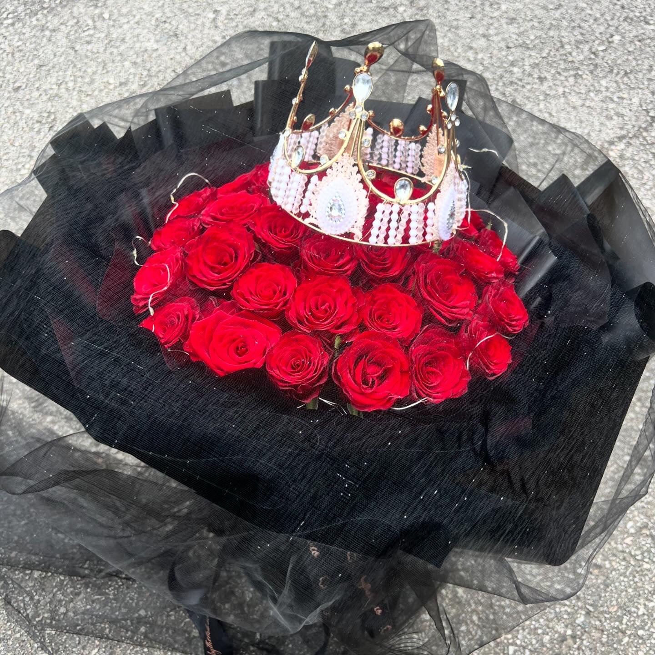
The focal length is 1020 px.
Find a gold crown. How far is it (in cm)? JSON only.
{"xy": [365, 157], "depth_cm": 83.9}
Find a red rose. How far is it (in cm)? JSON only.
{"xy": [231, 341], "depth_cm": 69.8}
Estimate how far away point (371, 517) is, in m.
0.69
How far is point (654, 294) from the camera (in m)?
0.76
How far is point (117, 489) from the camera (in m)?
0.75
